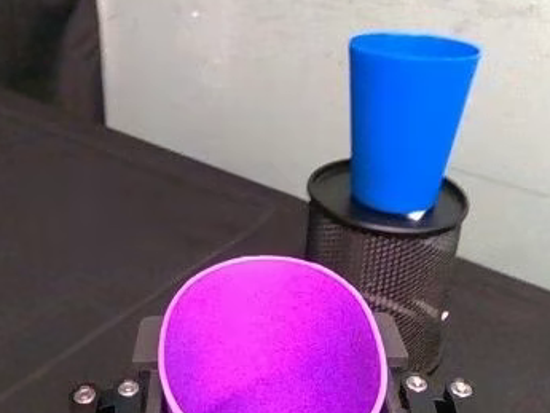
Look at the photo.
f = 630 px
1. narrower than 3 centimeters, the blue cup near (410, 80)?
nope
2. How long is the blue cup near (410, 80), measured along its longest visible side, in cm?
10 centimeters
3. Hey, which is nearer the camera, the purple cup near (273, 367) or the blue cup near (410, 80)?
the purple cup
